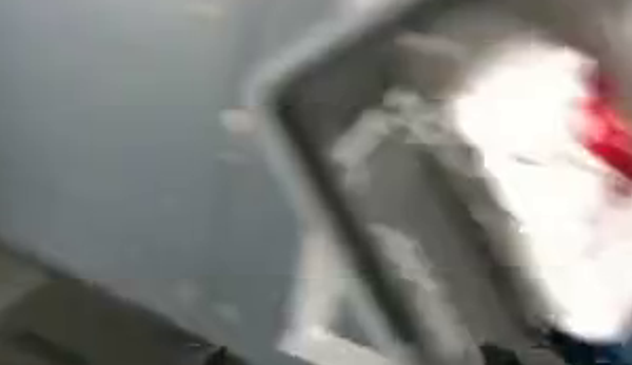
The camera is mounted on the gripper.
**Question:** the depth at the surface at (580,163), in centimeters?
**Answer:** Around 50 cm.

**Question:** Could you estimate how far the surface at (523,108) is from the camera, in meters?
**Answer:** Around 0.49 m.

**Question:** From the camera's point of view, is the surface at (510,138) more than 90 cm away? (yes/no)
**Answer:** No.

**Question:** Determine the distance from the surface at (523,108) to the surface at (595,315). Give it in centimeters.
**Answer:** Around 17 cm.

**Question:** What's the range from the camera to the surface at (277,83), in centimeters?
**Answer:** Around 40 cm.

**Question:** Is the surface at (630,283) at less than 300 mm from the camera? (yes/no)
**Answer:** No.

